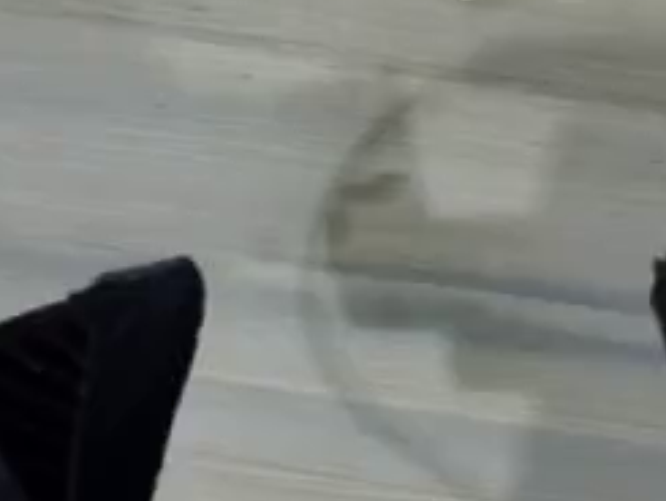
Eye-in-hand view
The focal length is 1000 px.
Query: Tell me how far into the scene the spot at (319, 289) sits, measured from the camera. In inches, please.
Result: Somewhere near 17.3 in.
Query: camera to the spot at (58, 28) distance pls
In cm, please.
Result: Roughly 43.3 cm from the viewpoint.
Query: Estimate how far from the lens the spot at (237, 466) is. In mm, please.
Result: Depth: 454 mm.
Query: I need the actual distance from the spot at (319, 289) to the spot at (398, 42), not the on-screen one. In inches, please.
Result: About 4.4 in.
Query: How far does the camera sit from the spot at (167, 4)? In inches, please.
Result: It's 16.8 in away.
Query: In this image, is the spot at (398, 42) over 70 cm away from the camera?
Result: No.
